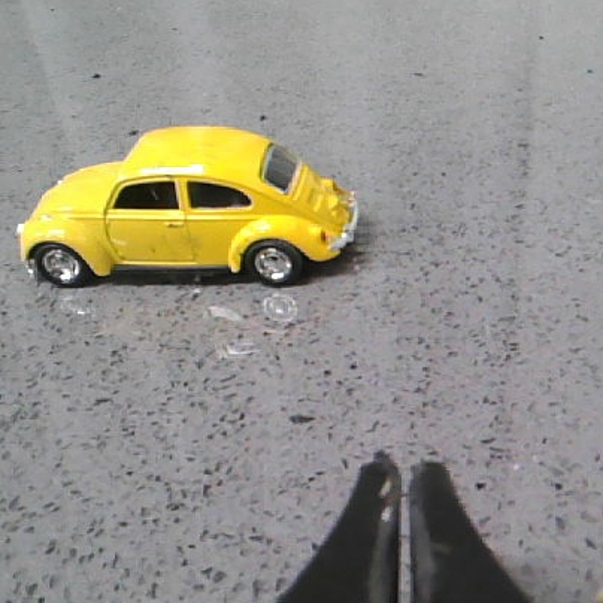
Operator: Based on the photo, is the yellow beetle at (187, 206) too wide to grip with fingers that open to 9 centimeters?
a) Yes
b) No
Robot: b)
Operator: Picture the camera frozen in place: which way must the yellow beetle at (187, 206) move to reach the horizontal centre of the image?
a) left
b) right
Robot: b)
